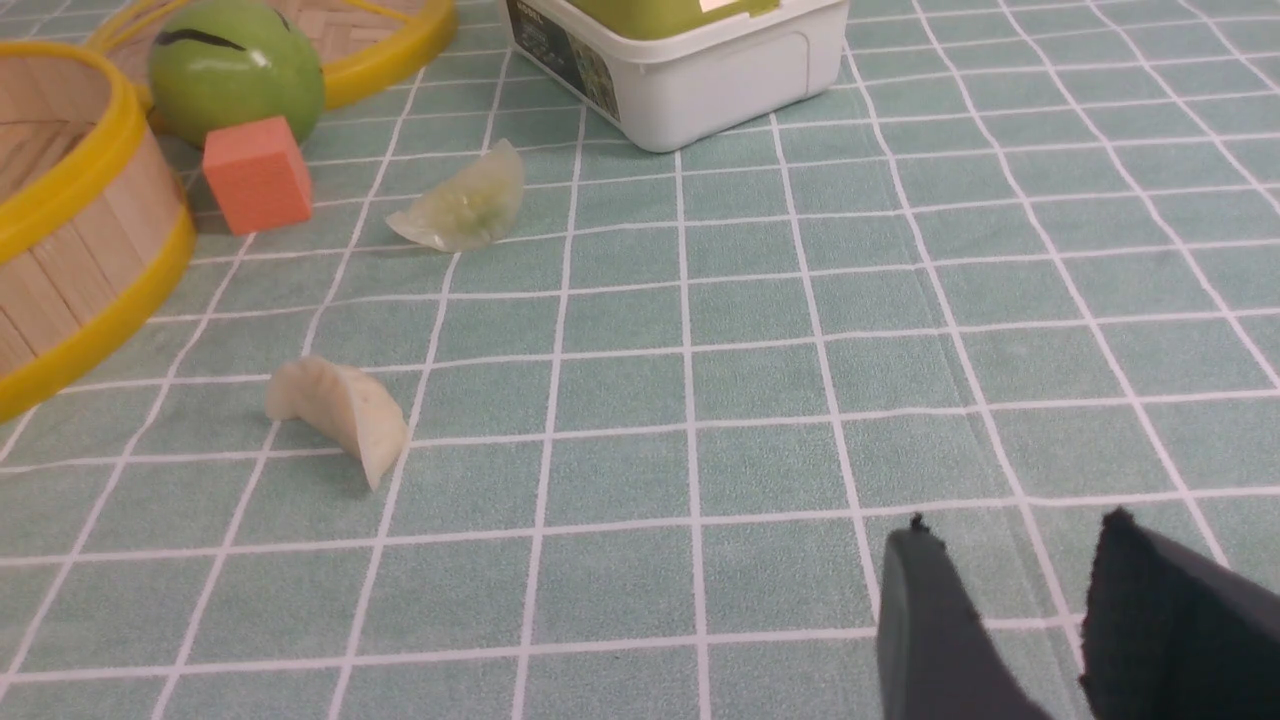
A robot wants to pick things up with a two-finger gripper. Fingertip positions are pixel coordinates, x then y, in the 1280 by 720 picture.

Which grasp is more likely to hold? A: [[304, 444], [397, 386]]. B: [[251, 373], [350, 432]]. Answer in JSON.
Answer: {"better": "A", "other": "finger_hits_object"}

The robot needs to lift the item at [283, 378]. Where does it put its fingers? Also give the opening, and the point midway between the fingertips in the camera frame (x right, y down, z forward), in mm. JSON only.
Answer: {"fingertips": [[298, 456], [402, 379]], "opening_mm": 44, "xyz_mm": [-106, 14, 315]}

